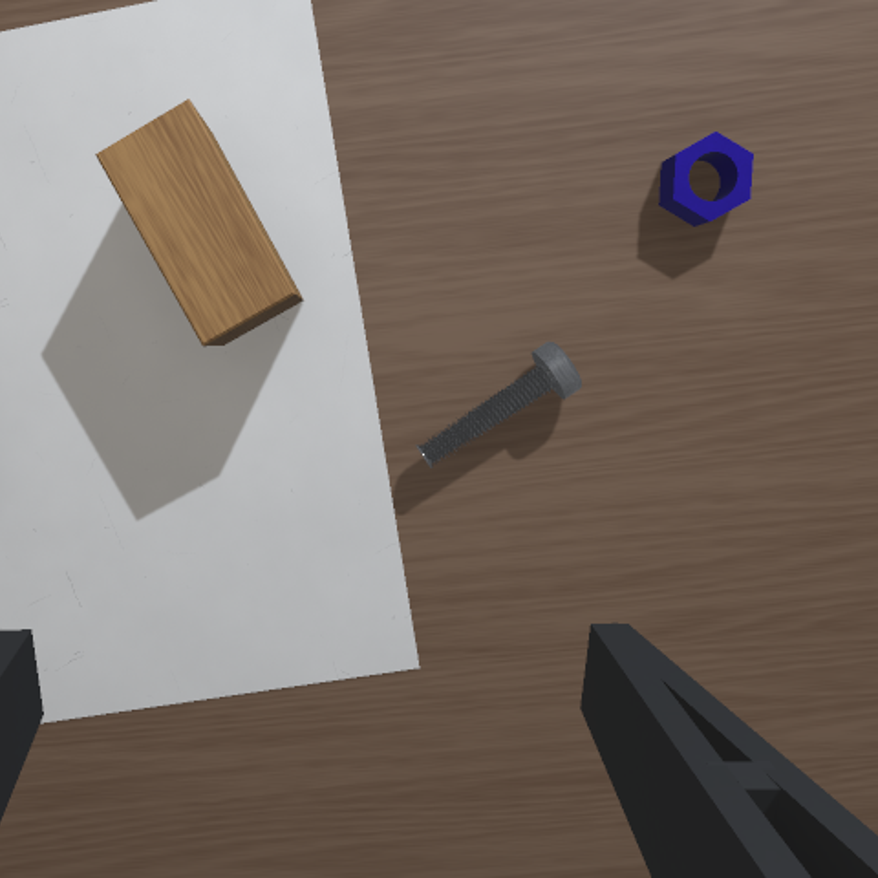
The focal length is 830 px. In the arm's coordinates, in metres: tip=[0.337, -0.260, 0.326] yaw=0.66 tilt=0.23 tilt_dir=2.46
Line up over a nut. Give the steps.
Nut: at (727, 167)
Spot straight below the gripper: (344, 414)
Offset right in the image ≈ 0.198 m
Offset up in the image ≈ 0.129 m
Image right, in the arm's axes = (cos(yaw), sin(yaw)) = (cos(0.66), sin(0.66)) = (0.790, 0.613)
Image up, in the arm's axes = (-sin(yaw), cos(yaw)) = (-0.613, 0.790)
Move = offset right × image right + offset up × image up = 0.198 × (0.790, 0.613) + 0.129 × (-0.613, 0.790) = (0.077, 0.223) m
New position = tip + move = (0.337, -0.260) + (0.077, 0.223) = (0.414, -0.037) m
Distance to move = √(0.077² + 0.223²) = 0.236 m
Already lined up (within 0.02 m)? 0.236 ≥ 0.02, so no
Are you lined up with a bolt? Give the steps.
Bolt: at (507, 399)
Spot straight below the gripper: (344, 414)
Offset right in the image ≈ 0.086 m
Offset up in the image ≈ 0.009 m
Image right, in the arm's axes = (cos(yaw), sin(yaw)) = (cos(0.66), sin(0.66)) = (0.790, 0.613)
Image up, in the arm's axes = (-sin(yaw), cos(yaw)) = (-0.613, 0.790)
Move = offset right × image right + offset up × image up = 0.086 × (0.790, 0.613) + 0.009 × (-0.613, 0.790) = (0.062, 0.060) m
New position = tip + move = (0.337, -0.260) + (0.062, 0.060) = (0.399, -0.200) m
Distance to move = √(0.062² + 0.060²) = 0.086 m
Lined up (within 0.02 m)? 0.086 ≥ 0.02, so no
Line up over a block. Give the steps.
Block: at (200, 225)
Spot straight below the gripper: (344, 414)
Offset right in the image ≈ -0.066 m
Offset up in the image ≈ 0.094 m
Image right, in the arm's axes = (cos(yaw), sin(yaw)) = (cos(0.66), sin(0.66)) = (0.790, 0.613)
Image up, in the arm's axes = (-sin(yaw), cos(yaw)) = (-0.613, 0.790)
Move = offset right × image right + offset up × image up = -0.066 × (0.790, 0.613) + 0.094 × (-0.613, 0.790) = (-0.110, 0.034) m
New position = tip + move = (0.337, -0.260) + (-0.110, 0.034) = (0.227, -0.226) m
Distance to move = √((-0.110)² + 0.034²) = 0.115 m
Already lined up (within 0.02 m)? 0.115 ≥ 0.02, so no
